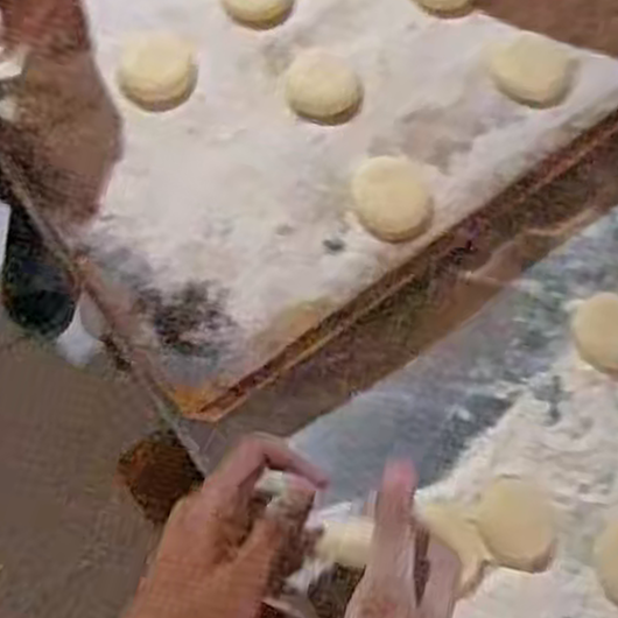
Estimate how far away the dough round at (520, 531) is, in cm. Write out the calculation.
Edges: (515, 478), (515, 570)
Real size ≈ 6.8 cm
Size in pixels = 570 − 478 = 92 px
Focal length ≈ 920 px
Distance from the camera = focal length × real size ÷ size in pixels = 920 × 6.8 ÷ 92 = 68.0 cm
